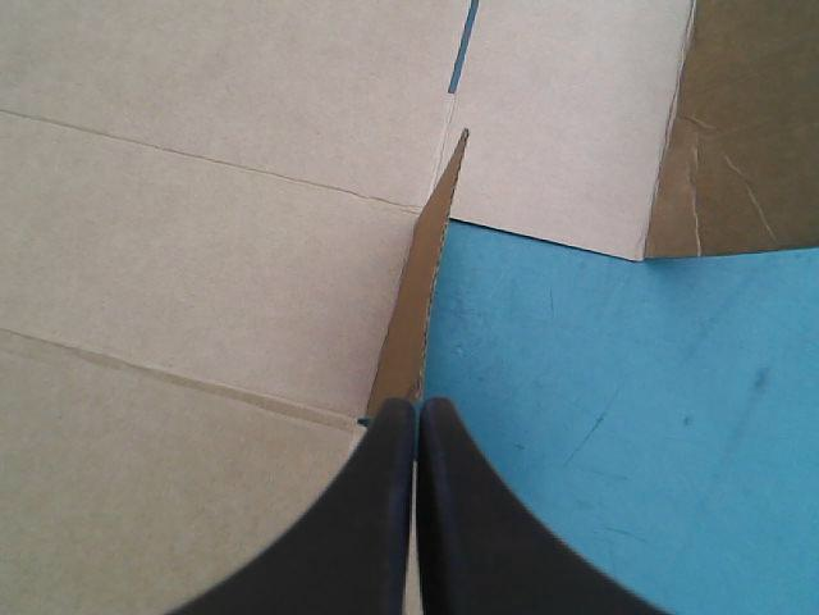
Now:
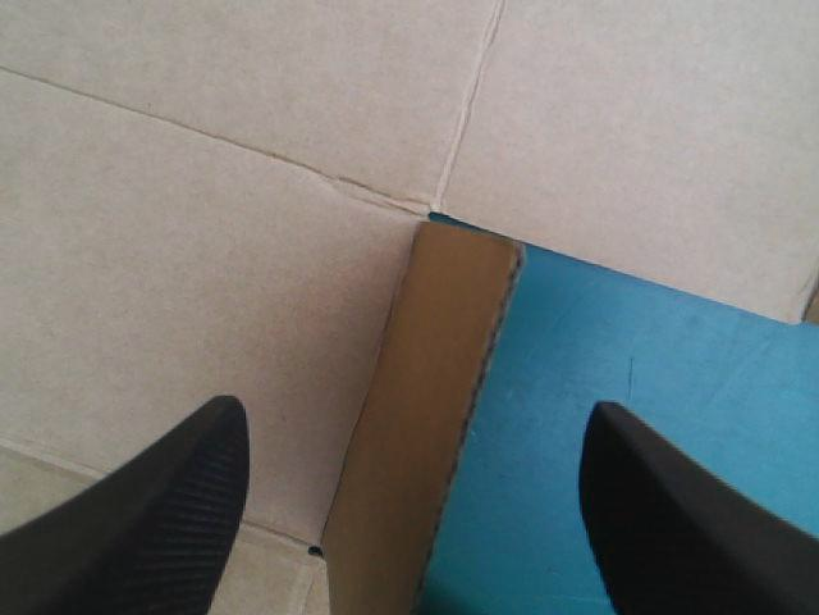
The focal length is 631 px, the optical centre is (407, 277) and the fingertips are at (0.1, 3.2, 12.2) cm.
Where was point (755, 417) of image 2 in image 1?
[631, 321]
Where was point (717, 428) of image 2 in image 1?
[609, 331]
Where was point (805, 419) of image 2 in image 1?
[661, 321]
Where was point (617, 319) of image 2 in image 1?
[539, 268]
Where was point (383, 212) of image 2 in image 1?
[396, 213]
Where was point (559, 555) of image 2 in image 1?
[524, 433]
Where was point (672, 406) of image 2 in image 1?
[580, 320]
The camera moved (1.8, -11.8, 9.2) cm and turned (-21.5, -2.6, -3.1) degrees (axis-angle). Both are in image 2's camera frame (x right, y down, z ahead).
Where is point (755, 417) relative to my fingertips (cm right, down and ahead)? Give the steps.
In image 1: (631, 321)
Lens distortion: small
Without the rotation = (631, 321) rotated by (21.5, 2.6, 3.1) degrees = (678, 91)
Disparity in y = 91 - 417 = -326 px
Pixels from centre = 91 - 277 = -186 px
Depth = (focal length × move down - pixels from centre × move ahead) / disparity = (631 × (-11.8) - (-186) × 9.2) / (-326) = (-7445.8 - (-1711.2)) / (-326) = -5734.6 / (-326) = 17.6 cm
Right of the camera = (x - centre x) × depth / focal length = (755 - 407) × 17.6 / 631 = 9.7 cm
Down from the camera = (y - centre y) × depth / focal length = (417 - 277) × 17.6 / 631 = 3.9 cm
Offset = (right, down, depth) - fingertips = (9.7, 3.9, 17.6) - (0.1, 3.2, 12.2) = (9.6, 0.7, 5.4) cm
Would the fingertips close on that exact spot? no
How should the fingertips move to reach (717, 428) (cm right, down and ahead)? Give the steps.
In image 1: (609, 331)
Lens distortion: small
Without the rotation = (609, 331) rotated by (21.5, 2.6, 3.1) degrees = (653, 100)
Disparity in y = 100 - 428 = -328 px
Pixels from centre = 100 - 277 = -177 px
Depth = (focal length × move down - pixels from centre × move ahead) / disparity = (631 × (-11.8) - (-177) × 9.2) / (-328) = (-7445.8 - (-1628.4)) / (-328) = -5817.4 / (-328) = 17.7 cm
Right of the camera = (x - centre x) × depth / focal length = (717 - 407) × 17.7 / 631 = 8.7 cm
Down from the camera = (y - centre y) × depth / focal length = (428 - 277) × 17.7 / 631 = 4.2 cm
Offset = (right, down, depth) - fingertips = (8.7, 4.2, 17.7) - (0.1, 3.2, 12.2) = (8.6, 1.0, 5.5) cm
Would the fingertips close on that exact spot? no
